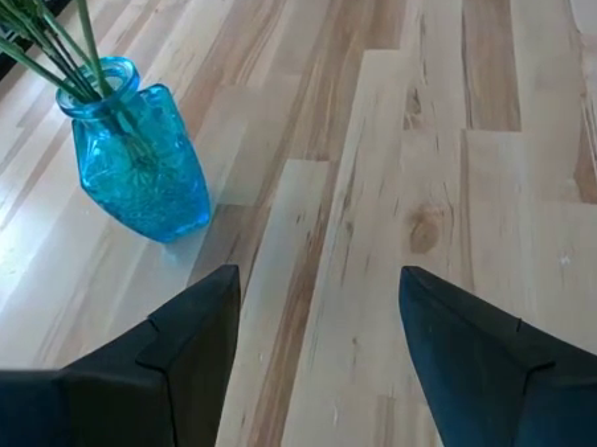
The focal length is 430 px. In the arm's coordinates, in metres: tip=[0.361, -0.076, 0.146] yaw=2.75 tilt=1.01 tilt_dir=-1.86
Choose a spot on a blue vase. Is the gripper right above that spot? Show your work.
Blue vase: at (139, 159)
Where the gripper would land: (354, 422)
Offset right in the picture ≈ -0.108 m
Offset up in the picture ≈ 0.126 m
Picture right, in the arm's axes = (cos(yaw), sin(yaw)) = (cos(2.75), sin(2.75)) = (-0.924, 0.382)
Picture up, in the arm's axes = (-sin(yaw), cos(yaw)) = (-0.382, -0.924)
Move = offset right · picture right + offset up · picture up = -0.108 · (-0.924, 0.382) + 0.126 · (-0.382, -0.924) = (0.052, -0.158) m
Goal = tip + move = (0.361, -0.076) + (0.052, -0.158) = (0.413, -0.234) m
Distance to move = √(0.052² + (-0.158)²) = 0.166 m
Lined up (within 0.02 m)? 0.166 ≥ 0.02, so no
